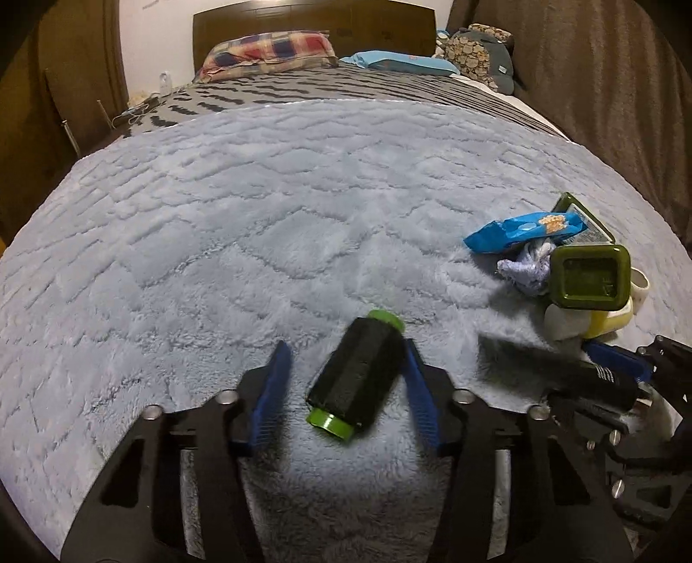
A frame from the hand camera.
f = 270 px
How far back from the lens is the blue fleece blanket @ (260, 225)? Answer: Around 17.1 centimeters
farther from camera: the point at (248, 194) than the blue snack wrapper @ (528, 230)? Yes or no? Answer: Yes
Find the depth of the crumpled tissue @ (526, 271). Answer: Around 12.2 centimeters
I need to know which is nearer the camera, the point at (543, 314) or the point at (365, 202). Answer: The point at (543, 314)
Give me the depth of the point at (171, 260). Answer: Around 14.6 centimeters
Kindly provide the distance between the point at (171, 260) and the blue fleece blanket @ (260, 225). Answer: Around 6.6 centimeters
